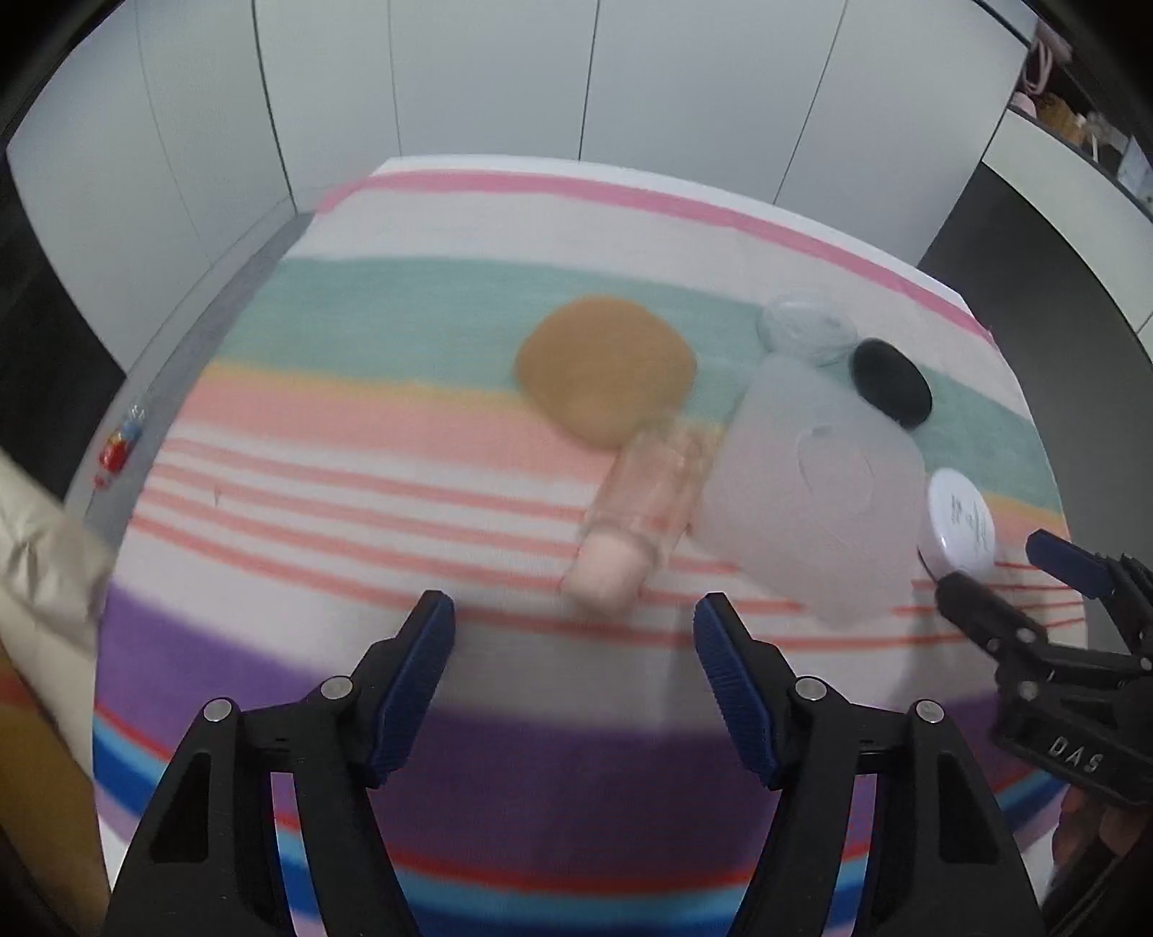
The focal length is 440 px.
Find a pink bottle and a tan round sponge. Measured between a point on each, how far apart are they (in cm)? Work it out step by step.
Pink bottle: pixel (635, 512), depth ≈ 12.2 cm
Tan round sponge: pixel (604, 365), depth ≈ 15.3 cm
Offset in the image plane ≈ 5.1 cm
Depth offset = 15.3 - 12.2 = 3.1 cm
Distance = sqrt(offset in the image plane^2 + depth offset^2) = sqrt(5.1^2 + 3.1^2) = 6.0 cm
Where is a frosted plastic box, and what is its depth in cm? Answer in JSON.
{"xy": [813, 496], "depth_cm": 12.5}
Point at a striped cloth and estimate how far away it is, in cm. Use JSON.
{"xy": [375, 460], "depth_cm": 14.2}
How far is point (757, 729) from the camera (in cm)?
6.8
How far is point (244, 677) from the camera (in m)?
0.103
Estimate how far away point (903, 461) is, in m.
0.136
